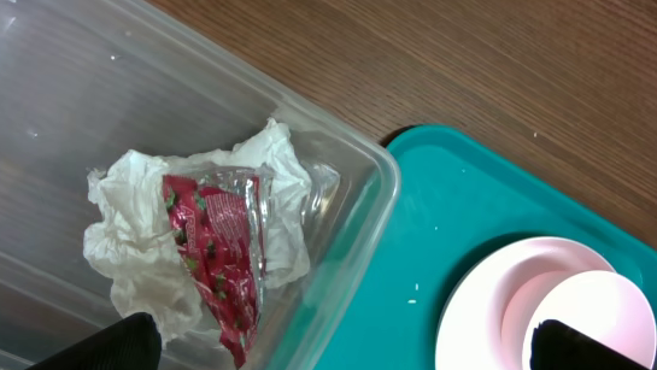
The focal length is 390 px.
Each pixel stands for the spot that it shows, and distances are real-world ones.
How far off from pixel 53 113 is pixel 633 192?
0.484 m

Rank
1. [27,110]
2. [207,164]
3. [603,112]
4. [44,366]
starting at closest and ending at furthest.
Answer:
[44,366], [207,164], [27,110], [603,112]

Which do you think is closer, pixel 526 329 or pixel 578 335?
pixel 578 335

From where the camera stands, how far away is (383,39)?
315 mm

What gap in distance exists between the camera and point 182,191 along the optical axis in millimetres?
245

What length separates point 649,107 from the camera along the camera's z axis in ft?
1.149

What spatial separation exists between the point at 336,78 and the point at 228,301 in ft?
0.600

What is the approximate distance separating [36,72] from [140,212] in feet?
0.418

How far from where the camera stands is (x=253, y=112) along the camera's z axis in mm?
296

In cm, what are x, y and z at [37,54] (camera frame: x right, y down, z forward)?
(-19.9, -8.9, 27.8)

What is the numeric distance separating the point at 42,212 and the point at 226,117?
143 mm

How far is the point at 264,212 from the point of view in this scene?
256 mm

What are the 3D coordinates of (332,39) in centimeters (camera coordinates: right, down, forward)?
(0.3, -11.4, 30.9)

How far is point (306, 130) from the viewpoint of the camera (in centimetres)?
29.5

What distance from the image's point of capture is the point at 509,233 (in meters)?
0.328

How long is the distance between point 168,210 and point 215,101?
0.089 meters

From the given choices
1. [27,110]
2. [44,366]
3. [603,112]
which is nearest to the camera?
[44,366]

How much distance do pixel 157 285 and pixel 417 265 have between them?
195mm

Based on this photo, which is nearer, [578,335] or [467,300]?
[578,335]

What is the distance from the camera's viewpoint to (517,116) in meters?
0.331

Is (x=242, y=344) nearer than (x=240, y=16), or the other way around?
(x=242, y=344)

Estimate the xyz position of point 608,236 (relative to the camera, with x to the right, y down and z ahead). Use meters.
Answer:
(0.252, 0.047, 0.336)

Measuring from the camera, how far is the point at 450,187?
0.320 m
